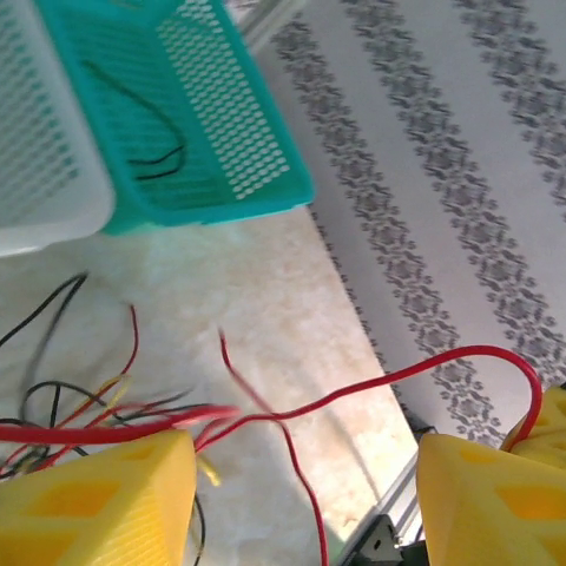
Q: The white basket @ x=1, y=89 — how much sideways and how much up or down to line up?
A: 23.3 cm to the left and 5.4 cm up
Q: how far ahead of the gripper tips is the white basket along its axis
A: about 31.0 cm
